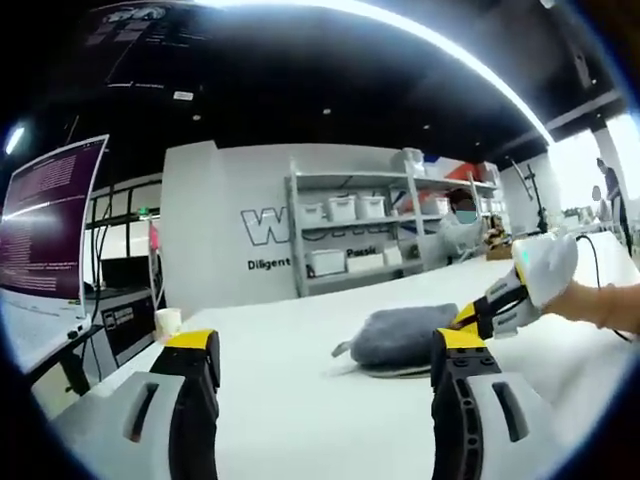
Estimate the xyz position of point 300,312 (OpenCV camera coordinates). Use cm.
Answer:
(-8.0, 25.1, 69.7)

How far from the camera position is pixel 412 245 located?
2876 millimetres

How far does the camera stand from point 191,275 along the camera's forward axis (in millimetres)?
2188

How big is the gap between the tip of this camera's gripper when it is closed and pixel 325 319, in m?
0.487

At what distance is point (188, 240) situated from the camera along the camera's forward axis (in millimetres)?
2220

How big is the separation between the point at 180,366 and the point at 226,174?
2.889 meters

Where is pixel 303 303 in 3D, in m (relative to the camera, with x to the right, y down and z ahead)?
(-0.083, 0.262, 0.839)

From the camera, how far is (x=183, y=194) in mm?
2243

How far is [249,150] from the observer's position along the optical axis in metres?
2.663

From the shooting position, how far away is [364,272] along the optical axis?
7.608 ft

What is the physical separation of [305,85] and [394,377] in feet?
8.066

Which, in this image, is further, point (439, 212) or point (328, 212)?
point (439, 212)

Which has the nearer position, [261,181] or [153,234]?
[153,234]

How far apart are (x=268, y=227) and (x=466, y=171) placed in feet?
14.566

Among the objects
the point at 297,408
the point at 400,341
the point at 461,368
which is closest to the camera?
the point at 461,368

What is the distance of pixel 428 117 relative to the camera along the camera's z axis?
8.230ft

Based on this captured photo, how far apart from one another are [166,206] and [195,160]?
72.8 cm

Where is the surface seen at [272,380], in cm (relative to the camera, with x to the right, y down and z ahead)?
(-7.8, 21.6, 26.6)

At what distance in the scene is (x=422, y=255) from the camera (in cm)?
166.2

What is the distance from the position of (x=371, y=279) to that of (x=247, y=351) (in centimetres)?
256.5

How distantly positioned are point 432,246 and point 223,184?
2.503 metres

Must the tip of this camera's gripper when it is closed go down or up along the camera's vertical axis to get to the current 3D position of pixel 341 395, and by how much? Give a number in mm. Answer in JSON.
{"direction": "down", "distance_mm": 149}

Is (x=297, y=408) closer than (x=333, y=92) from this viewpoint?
Yes

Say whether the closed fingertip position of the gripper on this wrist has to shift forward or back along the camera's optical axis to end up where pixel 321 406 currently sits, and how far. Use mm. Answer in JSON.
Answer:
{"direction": "forward", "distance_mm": 72}

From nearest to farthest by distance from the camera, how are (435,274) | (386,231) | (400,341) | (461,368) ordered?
(461,368)
(400,341)
(435,274)
(386,231)

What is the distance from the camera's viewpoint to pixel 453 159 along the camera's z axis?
151.67 inches

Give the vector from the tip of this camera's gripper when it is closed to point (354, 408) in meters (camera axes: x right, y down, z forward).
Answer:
(0.038, 0.144, 0.060)
